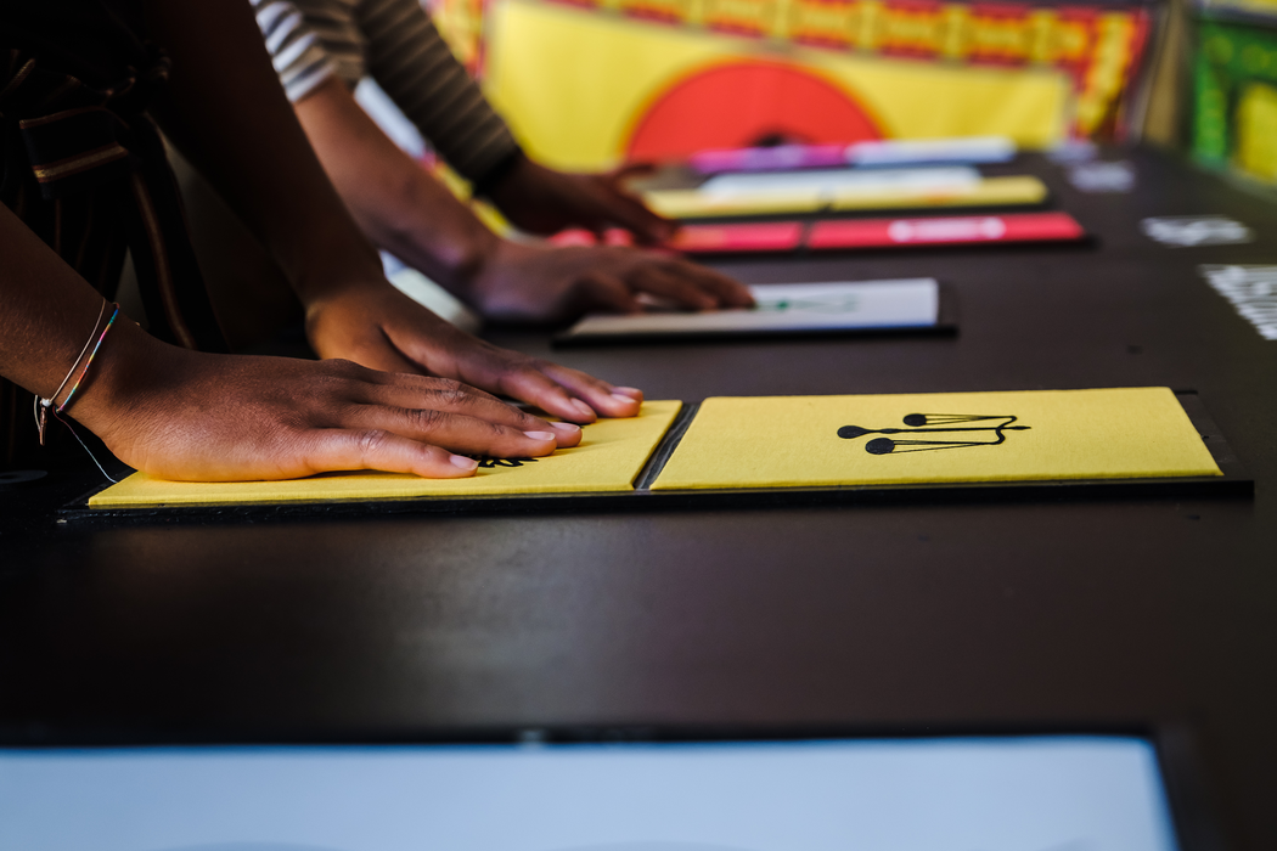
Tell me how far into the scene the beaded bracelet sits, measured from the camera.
56.9 centimeters.
